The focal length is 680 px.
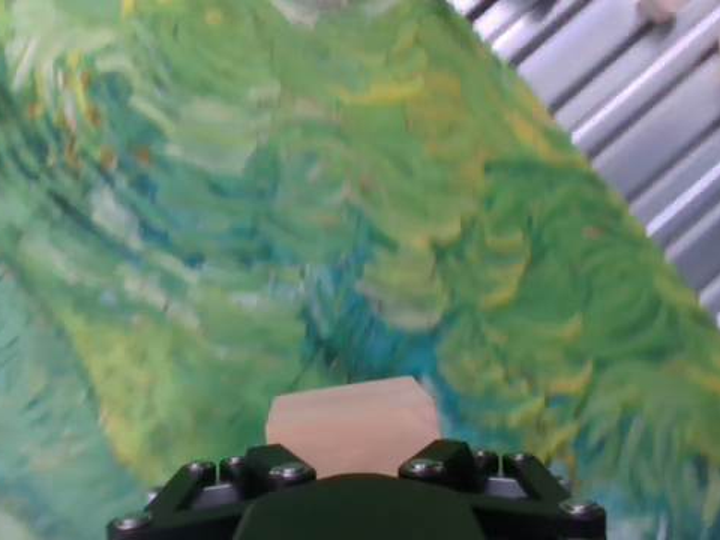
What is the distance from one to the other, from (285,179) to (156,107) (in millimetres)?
91

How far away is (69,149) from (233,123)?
102 mm

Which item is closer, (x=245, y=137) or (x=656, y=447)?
(x=245, y=137)

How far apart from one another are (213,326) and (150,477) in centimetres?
10.6

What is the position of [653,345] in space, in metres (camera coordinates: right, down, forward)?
(0.196, 0.051, 0.452)

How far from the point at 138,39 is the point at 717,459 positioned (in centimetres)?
46.8

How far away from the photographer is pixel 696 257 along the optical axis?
0.452 m

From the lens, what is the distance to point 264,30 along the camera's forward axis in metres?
0.425

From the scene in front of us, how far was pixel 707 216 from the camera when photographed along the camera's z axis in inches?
17.74

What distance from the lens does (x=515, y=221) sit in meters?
0.442

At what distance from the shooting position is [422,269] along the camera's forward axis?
17.36 inches

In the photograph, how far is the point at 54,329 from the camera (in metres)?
0.431

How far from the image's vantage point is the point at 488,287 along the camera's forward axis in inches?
17.49

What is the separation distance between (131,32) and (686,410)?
0.436 m

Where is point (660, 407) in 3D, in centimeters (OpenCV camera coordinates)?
(20.2, 9.2, 45.5)

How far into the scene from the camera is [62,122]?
423 mm

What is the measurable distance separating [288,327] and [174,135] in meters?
0.141

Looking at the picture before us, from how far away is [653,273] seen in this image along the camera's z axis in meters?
0.449

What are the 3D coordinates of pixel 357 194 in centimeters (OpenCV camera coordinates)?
(-0.1, -4.9, 43.5)
